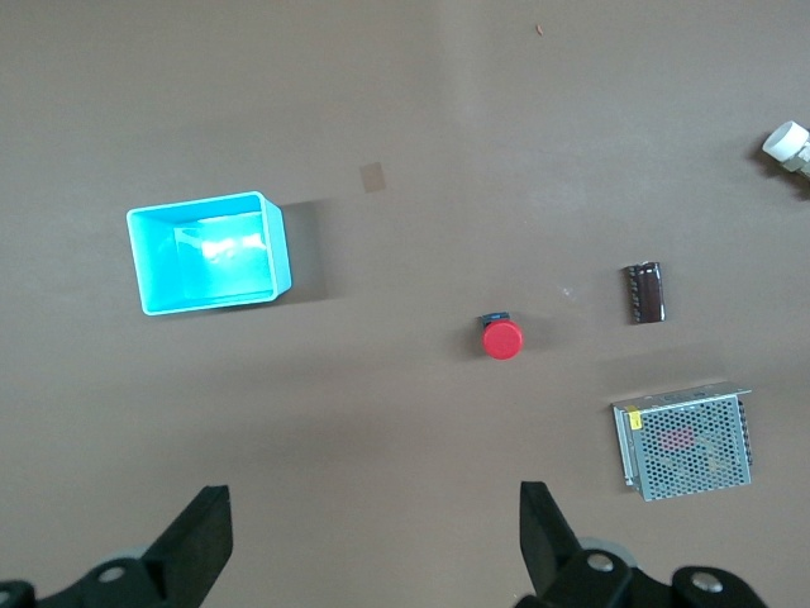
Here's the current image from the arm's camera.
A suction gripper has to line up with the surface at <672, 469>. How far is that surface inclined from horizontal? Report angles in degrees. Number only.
2
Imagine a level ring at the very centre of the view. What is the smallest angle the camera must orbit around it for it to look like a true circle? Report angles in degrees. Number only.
7
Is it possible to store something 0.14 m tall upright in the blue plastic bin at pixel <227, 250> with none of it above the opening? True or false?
false
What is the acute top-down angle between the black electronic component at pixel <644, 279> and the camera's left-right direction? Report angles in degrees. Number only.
83
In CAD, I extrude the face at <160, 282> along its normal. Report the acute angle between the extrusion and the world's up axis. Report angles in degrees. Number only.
85
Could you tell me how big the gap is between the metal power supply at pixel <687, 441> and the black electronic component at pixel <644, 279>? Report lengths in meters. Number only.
0.08
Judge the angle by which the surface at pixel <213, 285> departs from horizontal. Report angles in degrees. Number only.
1
